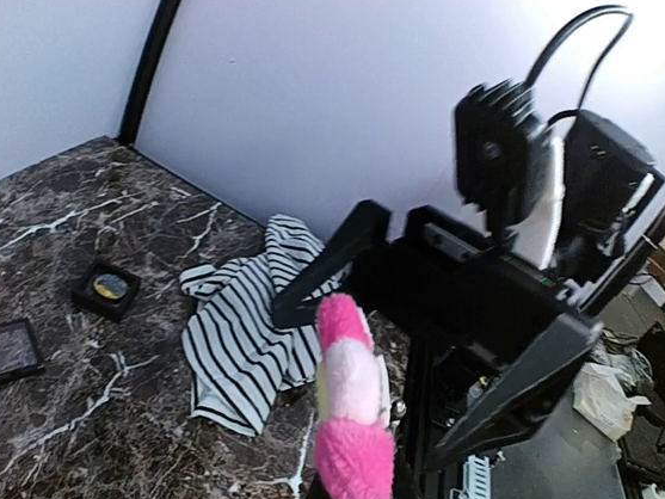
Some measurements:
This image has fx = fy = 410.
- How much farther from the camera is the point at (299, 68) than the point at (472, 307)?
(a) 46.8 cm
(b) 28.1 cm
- (a)
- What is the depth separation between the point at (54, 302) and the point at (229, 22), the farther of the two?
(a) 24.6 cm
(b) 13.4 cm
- (a)
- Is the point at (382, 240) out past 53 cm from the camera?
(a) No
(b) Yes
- (a)
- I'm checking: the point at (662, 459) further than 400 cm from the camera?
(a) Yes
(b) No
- (b)
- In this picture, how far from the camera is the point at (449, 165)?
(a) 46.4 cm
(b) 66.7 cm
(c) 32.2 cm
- (b)
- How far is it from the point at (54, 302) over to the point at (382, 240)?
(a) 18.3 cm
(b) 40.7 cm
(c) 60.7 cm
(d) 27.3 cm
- (b)
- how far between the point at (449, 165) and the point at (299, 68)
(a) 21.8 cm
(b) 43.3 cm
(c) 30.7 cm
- (c)
